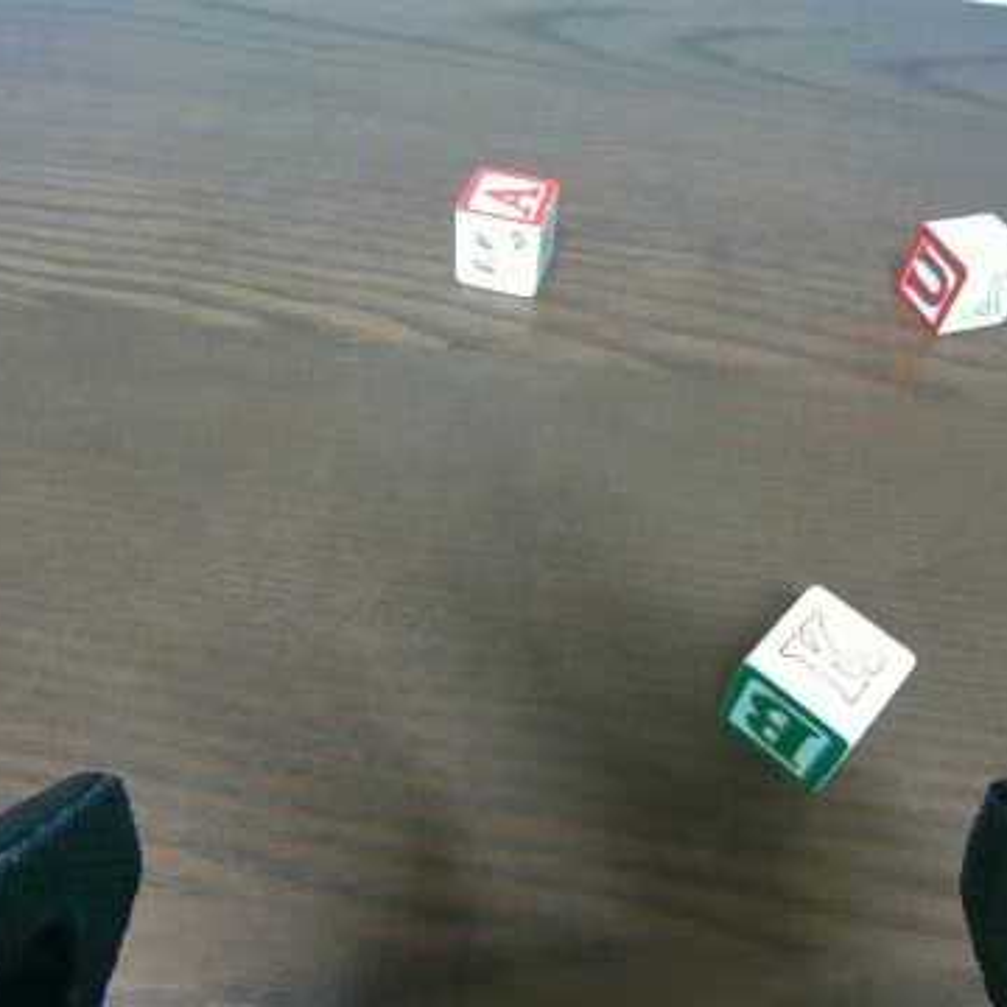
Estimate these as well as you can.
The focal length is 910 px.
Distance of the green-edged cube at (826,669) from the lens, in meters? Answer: Approximately 0.206 m
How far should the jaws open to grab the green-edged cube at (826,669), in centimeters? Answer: Approximately 2.8 cm
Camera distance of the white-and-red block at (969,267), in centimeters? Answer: Approximately 31.0 cm
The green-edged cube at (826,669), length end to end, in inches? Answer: Approximately 1.6 in
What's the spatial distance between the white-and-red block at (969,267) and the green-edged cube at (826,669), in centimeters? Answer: Approximately 17.8 cm
